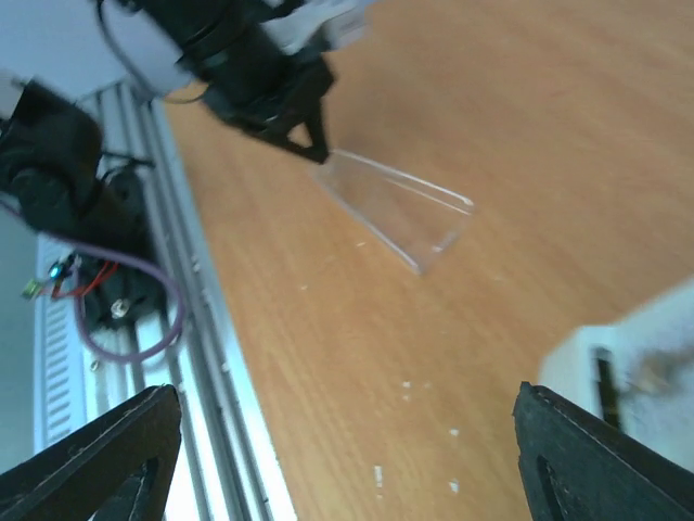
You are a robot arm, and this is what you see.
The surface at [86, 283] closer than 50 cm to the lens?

yes

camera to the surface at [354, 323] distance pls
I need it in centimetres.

32.7 cm from the camera.

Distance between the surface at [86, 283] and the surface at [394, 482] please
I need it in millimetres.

They're about 301 mm apart.

